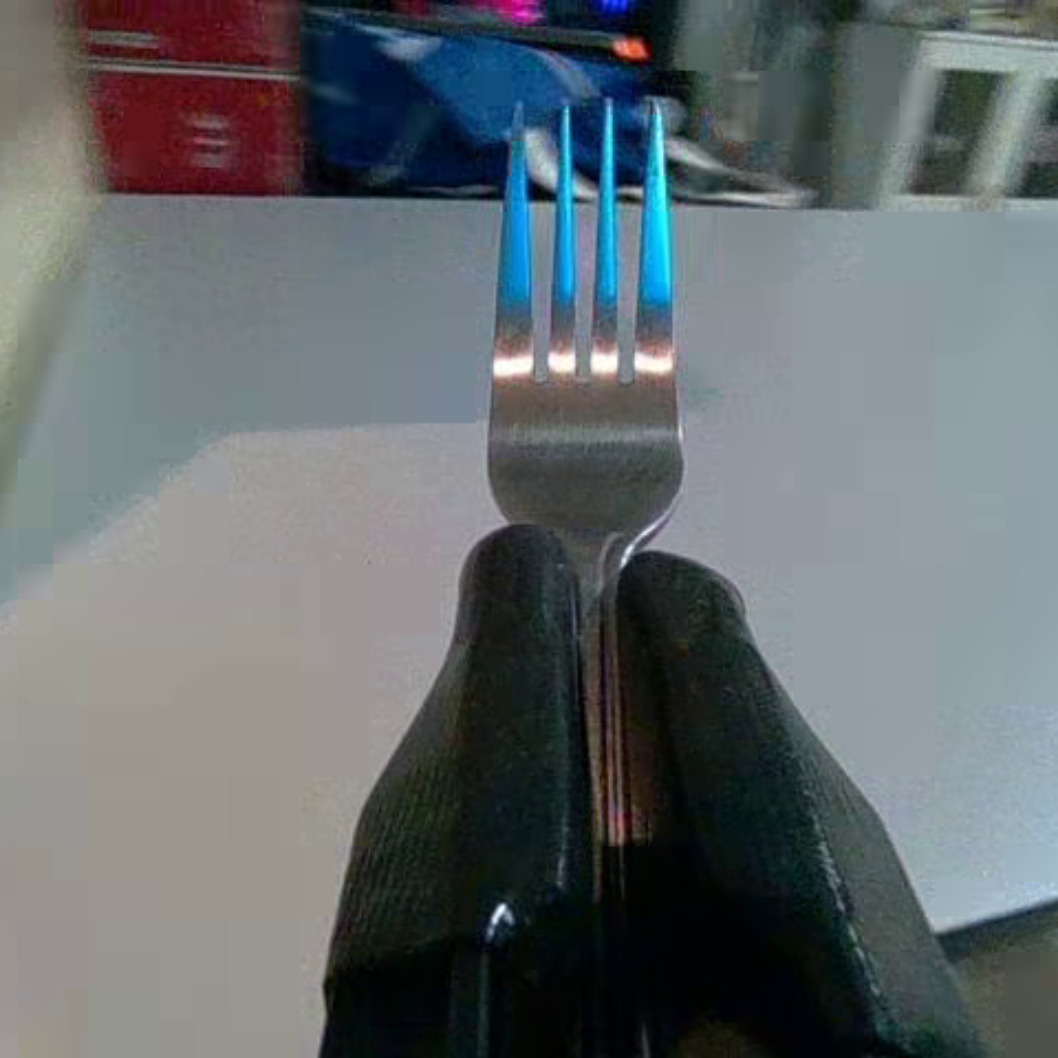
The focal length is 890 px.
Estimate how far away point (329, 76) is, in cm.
83.5
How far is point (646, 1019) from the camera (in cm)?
6.3
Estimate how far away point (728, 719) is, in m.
0.067
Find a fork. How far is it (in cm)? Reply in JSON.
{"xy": [583, 435], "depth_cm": 12.3}
